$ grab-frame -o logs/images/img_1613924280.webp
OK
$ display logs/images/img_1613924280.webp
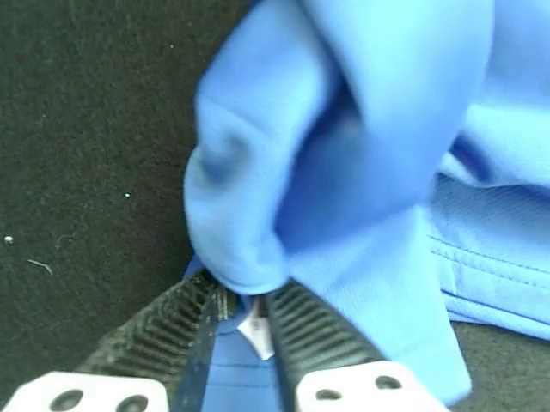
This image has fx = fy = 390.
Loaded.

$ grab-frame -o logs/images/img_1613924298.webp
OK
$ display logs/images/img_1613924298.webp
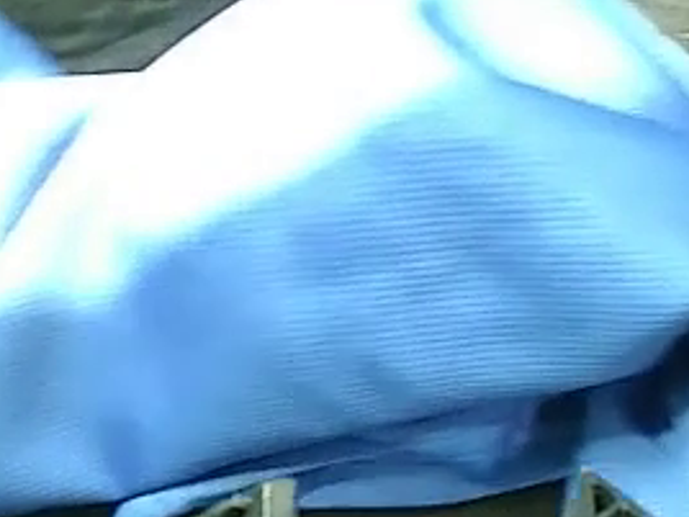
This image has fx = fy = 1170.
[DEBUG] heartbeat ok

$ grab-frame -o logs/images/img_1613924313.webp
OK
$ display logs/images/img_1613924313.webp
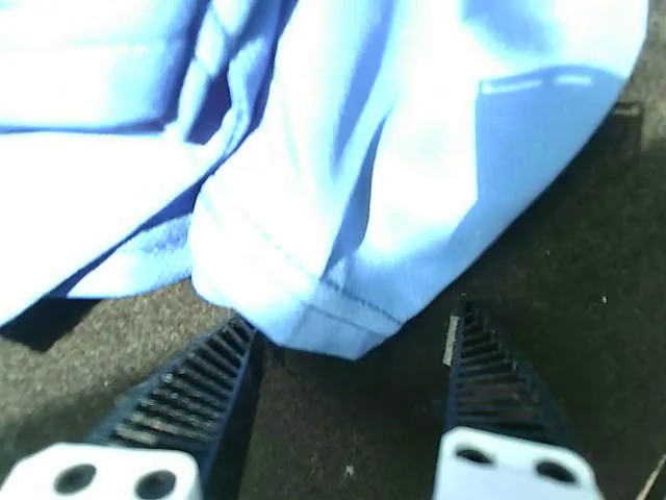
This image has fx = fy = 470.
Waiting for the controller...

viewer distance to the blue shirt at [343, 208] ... 4.4 inches.
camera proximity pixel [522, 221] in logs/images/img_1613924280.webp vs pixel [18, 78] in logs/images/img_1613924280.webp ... Pixel [522, 221] in logs/images/img_1613924280.webp.
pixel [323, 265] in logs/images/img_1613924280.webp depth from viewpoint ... 4.9 inches.
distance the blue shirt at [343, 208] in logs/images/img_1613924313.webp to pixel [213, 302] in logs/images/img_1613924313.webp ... 1.7 inches.
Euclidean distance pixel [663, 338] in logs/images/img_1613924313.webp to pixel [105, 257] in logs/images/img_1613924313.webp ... 6.1 inches.
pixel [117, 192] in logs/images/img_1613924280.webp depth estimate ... 5.5 inches.
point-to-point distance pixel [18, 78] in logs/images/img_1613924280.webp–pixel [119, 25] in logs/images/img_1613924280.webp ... 1.7 inches.
